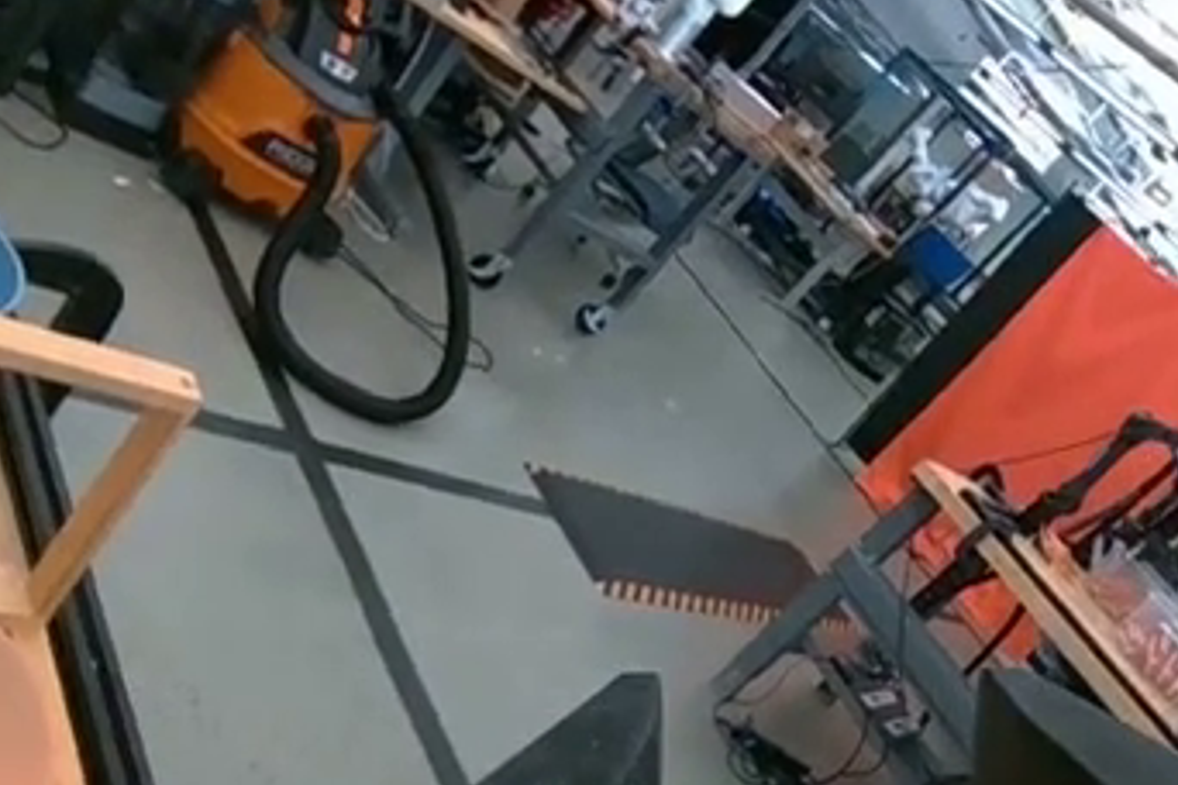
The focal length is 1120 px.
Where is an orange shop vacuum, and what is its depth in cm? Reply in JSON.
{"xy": [284, 115], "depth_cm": 273.2}
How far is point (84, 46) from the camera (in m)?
2.500
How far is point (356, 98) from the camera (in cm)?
284.7
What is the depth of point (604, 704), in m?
0.094
